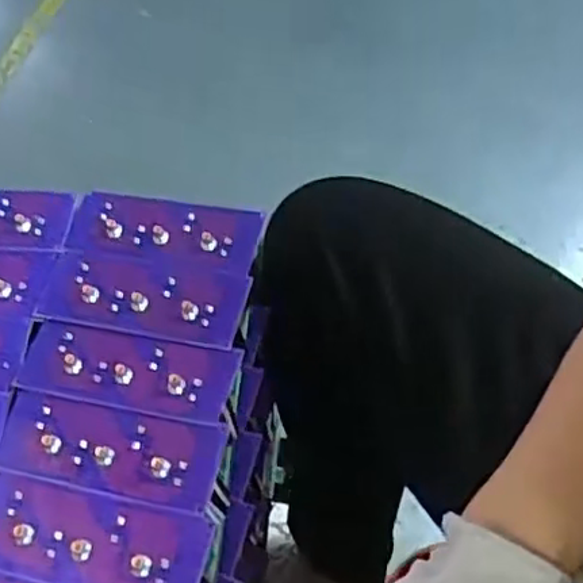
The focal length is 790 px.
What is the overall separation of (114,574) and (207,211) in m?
0.247

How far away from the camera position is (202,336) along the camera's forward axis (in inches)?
19.50

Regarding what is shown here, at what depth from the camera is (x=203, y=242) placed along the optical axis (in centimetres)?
52.9

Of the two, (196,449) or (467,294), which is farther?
(467,294)

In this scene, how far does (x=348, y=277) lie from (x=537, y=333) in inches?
5.77

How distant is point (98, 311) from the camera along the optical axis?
1.687 feet

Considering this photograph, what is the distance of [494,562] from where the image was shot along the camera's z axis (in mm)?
378

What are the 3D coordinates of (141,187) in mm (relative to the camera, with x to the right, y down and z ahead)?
(-498, -346, 2607)

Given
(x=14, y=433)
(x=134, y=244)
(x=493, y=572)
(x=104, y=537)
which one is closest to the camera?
(x=493, y=572)

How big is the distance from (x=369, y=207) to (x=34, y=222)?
0.827 feet

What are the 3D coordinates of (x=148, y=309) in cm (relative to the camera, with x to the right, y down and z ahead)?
(-9.3, 1.1, 51.0)

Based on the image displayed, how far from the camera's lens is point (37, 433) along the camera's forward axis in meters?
0.472

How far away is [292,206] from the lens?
0.643m

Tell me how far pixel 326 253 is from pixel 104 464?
0.744 feet

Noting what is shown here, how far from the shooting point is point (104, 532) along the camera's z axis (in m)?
0.432

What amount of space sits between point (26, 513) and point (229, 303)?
0.172m

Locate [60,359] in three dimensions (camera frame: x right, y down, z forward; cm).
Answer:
(-14.7, 4.3, 49.8)

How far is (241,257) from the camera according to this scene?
52.7 cm

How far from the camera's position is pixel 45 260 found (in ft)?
1.774

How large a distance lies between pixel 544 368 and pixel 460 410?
69 mm

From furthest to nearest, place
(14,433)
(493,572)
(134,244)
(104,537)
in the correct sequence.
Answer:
(134,244) → (14,433) → (104,537) → (493,572)

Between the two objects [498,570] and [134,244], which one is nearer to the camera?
[498,570]

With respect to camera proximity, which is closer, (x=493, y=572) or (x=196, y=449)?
(x=493, y=572)
